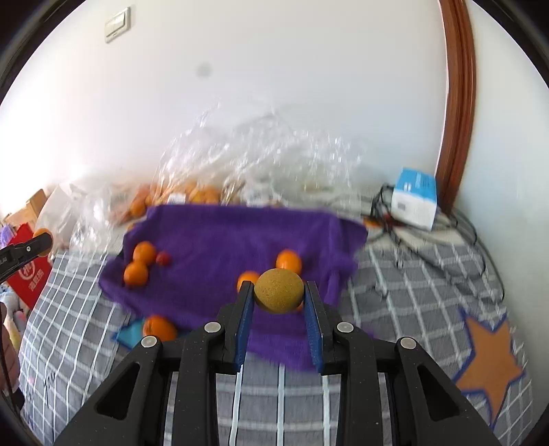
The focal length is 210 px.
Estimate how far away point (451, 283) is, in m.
0.226
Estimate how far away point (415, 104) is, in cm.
33.3
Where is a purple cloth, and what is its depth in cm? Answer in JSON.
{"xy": [220, 223], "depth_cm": 35.0}
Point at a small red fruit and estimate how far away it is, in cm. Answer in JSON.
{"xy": [164, 258], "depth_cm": 28.1}
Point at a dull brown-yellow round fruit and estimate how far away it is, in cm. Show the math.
Position in the image: (280, 291)
Endpoints: (254, 291), (303, 291)
Span in the image = 303 - 254 = 49 px
True span: about 2.7 cm
Distance = focal length * true span / span in the image = 210 * 2.7 / 49 = 11.6 cm
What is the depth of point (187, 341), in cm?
6.4
